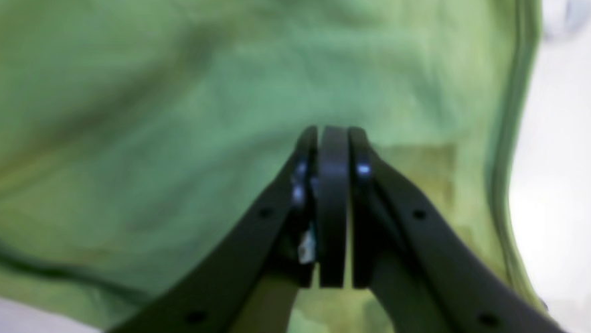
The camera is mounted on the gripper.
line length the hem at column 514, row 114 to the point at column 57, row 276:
25.2 cm
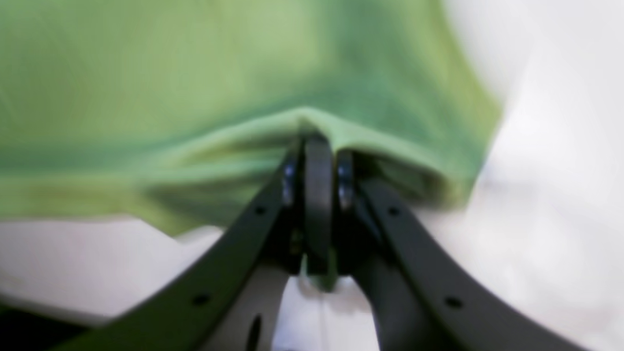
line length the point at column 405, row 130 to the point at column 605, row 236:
10.7 cm
